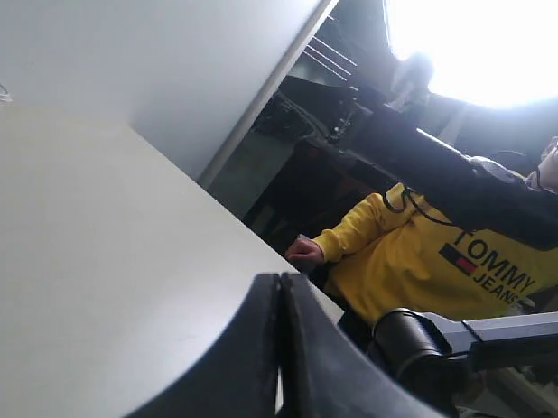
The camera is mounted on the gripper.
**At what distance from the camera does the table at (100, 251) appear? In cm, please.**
Approximately 58cm.

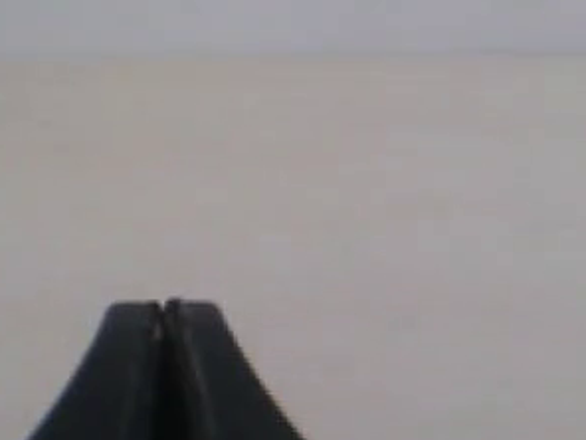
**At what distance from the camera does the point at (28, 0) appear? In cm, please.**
Approximately 50cm.

